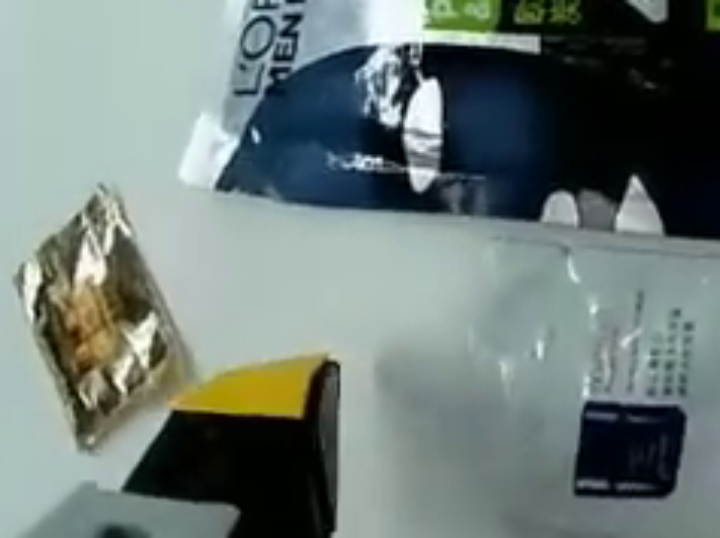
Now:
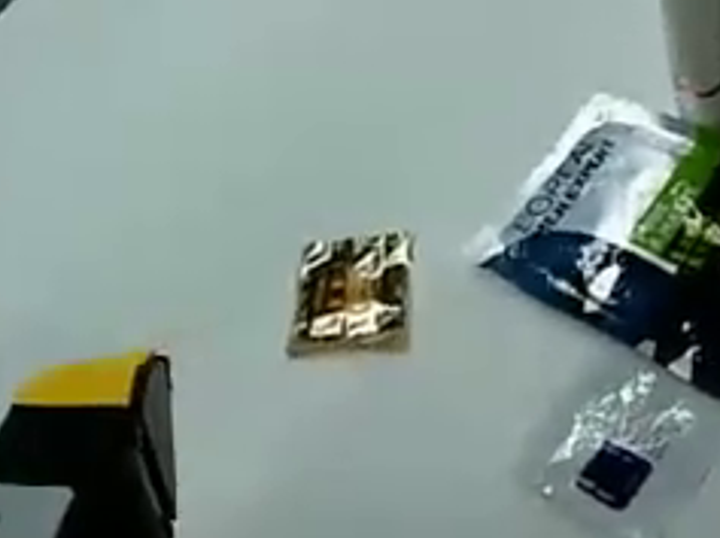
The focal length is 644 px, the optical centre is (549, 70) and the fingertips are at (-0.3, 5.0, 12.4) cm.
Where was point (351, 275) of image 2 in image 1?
[78, 296]
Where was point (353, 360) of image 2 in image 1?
[150, 434]
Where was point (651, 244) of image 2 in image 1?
[472, 15]
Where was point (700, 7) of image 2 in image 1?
out of view
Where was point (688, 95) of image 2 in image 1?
out of view
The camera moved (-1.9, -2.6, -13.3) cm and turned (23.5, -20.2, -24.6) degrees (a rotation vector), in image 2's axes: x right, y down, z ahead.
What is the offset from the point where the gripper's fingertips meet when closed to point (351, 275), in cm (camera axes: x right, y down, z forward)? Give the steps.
Same point in image 1: (78, 296)
Lens distortion: too large to triangulate
Estimated depth ~ 29.5 cm
Right of the camera ~ -9.7 cm
Down from the camera ~ 10.1 cm
From the fingertips = (right, down, depth) - fingertips = (-9.7, 10.1, 29.5) - (-0.3, 5.0, 12.4) = (-9.4, 5.1, 17.1) cm
Is that point where the fingertips would close? no
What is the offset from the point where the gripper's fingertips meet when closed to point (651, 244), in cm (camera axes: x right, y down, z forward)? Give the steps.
Same point in image 1: (472, 15)
Lens distortion: too large to triangulate
Estimated depth ~ 27.3 cm
Right of the camera ~ 4.5 cm
Down from the camera ~ 7.7 cm
From the fingertips = (right, down, depth) - fingertips = (4.5, 7.7, 27.3) - (-0.3, 5.0, 12.4) = (4.8, 2.7, 14.9) cm
Is that point where the fingertips would close? no
